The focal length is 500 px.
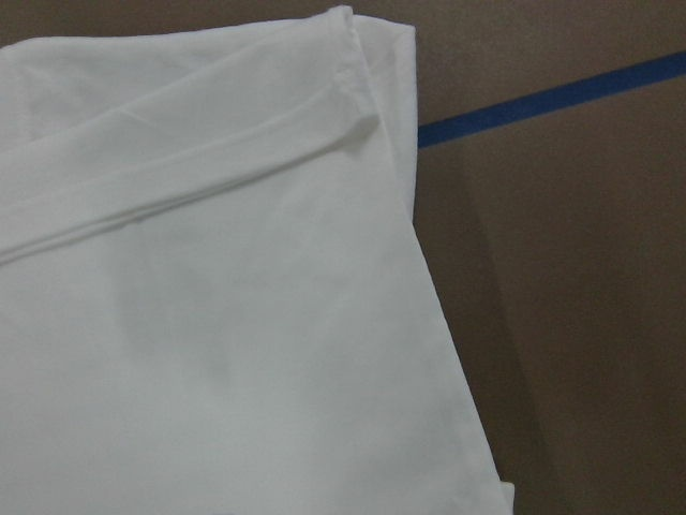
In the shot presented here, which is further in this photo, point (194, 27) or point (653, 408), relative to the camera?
point (194, 27)

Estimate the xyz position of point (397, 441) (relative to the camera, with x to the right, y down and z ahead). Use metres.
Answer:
(0.023, 0.080, 0.214)

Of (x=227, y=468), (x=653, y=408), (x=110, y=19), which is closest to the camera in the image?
(x=653, y=408)

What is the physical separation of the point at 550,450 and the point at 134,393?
0.190 meters

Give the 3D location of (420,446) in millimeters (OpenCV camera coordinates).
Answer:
(33, 82, 213)

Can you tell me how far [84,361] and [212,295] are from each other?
0.073 meters

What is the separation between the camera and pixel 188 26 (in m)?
0.247

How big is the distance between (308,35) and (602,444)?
22.0 centimetres

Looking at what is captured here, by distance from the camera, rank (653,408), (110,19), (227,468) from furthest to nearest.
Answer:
(110,19) > (227,468) > (653,408)

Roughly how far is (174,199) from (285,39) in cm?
9.1

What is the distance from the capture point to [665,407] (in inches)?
8.08

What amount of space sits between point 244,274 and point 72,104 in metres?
0.126

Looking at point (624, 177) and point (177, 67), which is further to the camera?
point (177, 67)

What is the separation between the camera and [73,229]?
24.4 centimetres

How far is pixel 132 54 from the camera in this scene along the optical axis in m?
0.244

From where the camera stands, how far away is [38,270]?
0.248 meters

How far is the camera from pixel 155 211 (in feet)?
0.778

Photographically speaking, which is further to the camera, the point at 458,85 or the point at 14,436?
the point at 14,436

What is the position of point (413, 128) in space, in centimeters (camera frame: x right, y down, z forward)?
(3.1, -5.7, 22.1)

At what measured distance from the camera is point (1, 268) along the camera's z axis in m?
0.253

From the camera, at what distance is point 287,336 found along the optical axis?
0.225m

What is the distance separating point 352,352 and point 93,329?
12.7cm

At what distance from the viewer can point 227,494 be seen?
22.6 centimetres
